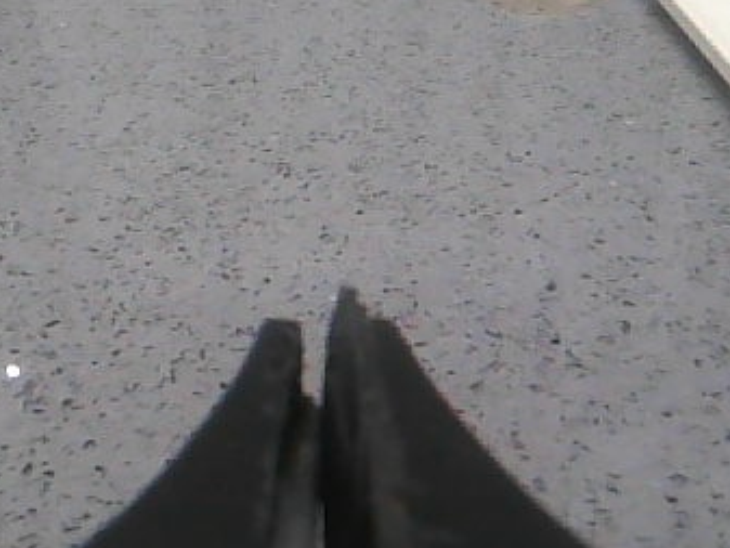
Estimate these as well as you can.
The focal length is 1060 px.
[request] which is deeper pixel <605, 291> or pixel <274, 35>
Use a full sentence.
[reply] From the camera's viewpoint, the farther of pixel <605, 291> and pixel <274, 35> is pixel <274, 35>.
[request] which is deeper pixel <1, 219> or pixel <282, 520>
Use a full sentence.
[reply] From the camera's viewpoint, the farther of pixel <1, 219> and pixel <282, 520> is pixel <1, 219>.
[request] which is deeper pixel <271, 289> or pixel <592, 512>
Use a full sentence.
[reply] From the camera's viewpoint, the farther of pixel <271, 289> and pixel <592, 512> is pixel <271, 289>.
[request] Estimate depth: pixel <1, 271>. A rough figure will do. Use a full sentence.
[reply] Along the camera's viewing axis, pixel <1, 271> is 26 cm out.
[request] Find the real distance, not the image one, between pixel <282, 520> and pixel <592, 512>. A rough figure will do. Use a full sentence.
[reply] Between pixel <282, 520> and pixel <592, 512>, the distance is 12 cm.
